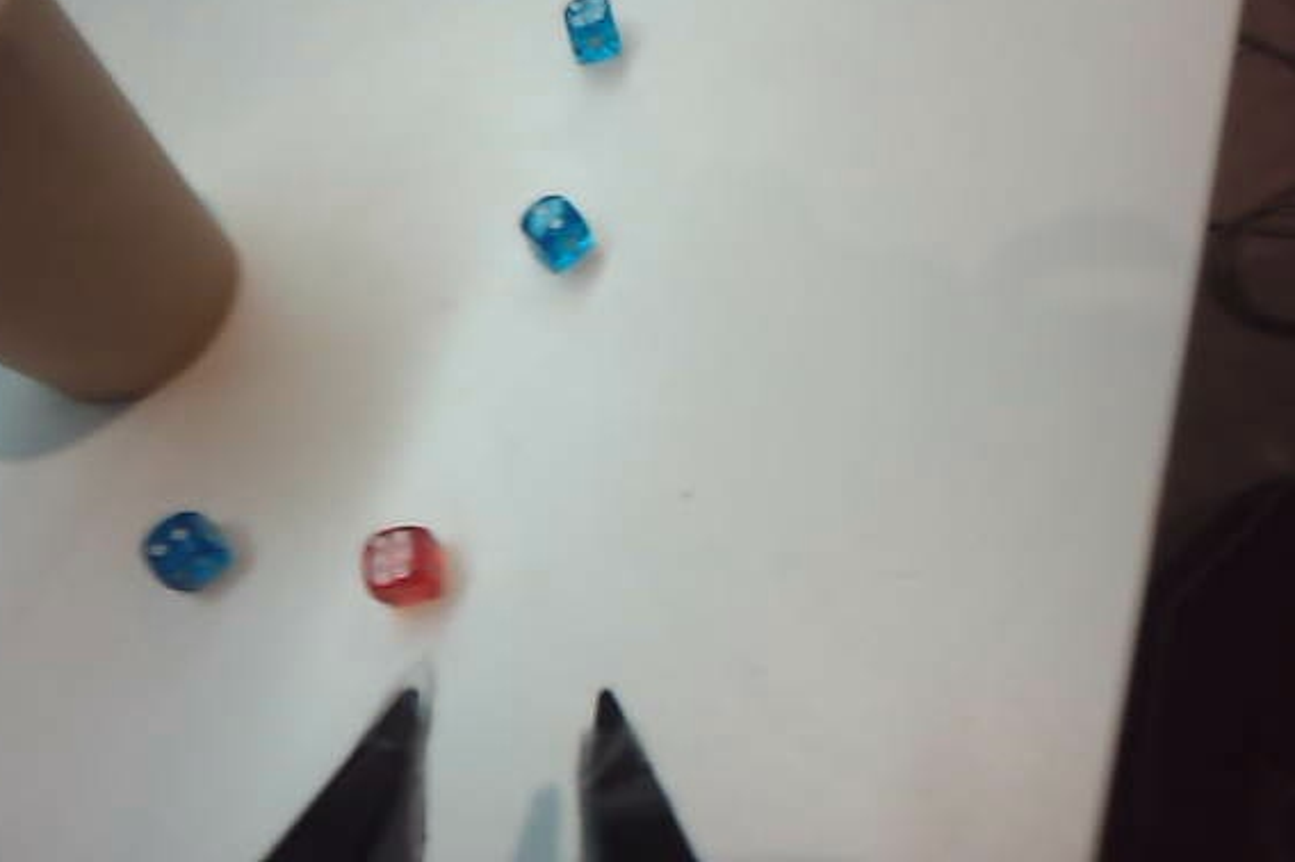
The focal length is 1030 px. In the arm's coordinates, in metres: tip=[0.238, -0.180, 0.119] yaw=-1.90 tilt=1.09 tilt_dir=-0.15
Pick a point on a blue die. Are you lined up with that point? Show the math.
Blue die: at (190, 553)
Where the gripper would land if lowered straight down: (721, 833)
Gap right in the image ~ -0.100 m
Gap up in the image ~ 0.048 m
Image right, in the arm's axes = (cos(yaw), sin(yaw)) = (cos(-1.90), sin(-1.90)) = (-0.323, -0.946)
Image up, in the arm's axes = (-sin(yaw), cos(yaw)) = (0.946, -0.323)
Move = gap right * image right + gap up * image up = -0.100 * (-0.323, -0.946) + 0.048 * (0.946, -0.323) = (0.078, 0.079) m
Goal = tip + move = (0.238, -0.180) + (0.078, 0.079) = (0.316, -0.101) m
Distance to move = sqrt(0.078**2 + 0.079**2) = 0.111 m
Lined up (within 0.02 m)? 0.111 >= 0.02, so no
